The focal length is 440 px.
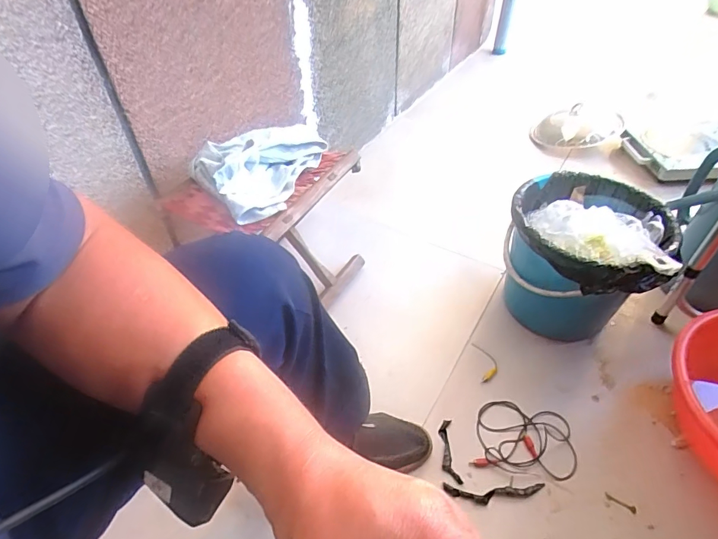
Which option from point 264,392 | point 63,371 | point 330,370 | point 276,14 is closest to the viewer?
point 264,392

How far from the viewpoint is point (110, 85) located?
697 mm

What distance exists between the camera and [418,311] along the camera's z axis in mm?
937

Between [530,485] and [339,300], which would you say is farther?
[339,300]

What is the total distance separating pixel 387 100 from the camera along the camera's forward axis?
1360 mm

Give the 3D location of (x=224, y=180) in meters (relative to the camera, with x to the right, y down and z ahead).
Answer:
(-0.208, -0.137, 0.679)

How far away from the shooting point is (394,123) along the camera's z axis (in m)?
1.530

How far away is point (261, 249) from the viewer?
37.9 centimetres

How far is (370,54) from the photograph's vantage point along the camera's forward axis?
1153 mm

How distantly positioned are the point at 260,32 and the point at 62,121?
42.6cm

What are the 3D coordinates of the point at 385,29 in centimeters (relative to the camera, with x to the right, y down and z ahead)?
(7.0, -62.2, 113.8)

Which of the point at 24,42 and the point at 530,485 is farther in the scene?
the point at 530,485

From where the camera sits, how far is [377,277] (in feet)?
3.302

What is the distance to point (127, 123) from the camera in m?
0.743

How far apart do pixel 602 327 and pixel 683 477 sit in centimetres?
27.1

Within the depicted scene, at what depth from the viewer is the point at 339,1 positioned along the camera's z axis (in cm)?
111.0

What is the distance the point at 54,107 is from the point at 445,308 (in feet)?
2.499

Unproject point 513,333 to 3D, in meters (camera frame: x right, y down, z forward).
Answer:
(0.316, 0.131, 0.898)

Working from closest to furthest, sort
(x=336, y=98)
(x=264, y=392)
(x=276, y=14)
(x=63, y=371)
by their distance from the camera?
1. (x=264, y=392)
2. (x=63, y=371)
3. (x=276, y=14)
4. (x=336, y=98)

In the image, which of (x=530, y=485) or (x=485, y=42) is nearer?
(x=530, y=485)

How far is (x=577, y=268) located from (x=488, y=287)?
0.866ft

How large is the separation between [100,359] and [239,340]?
79mm

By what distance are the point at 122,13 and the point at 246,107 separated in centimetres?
30.9
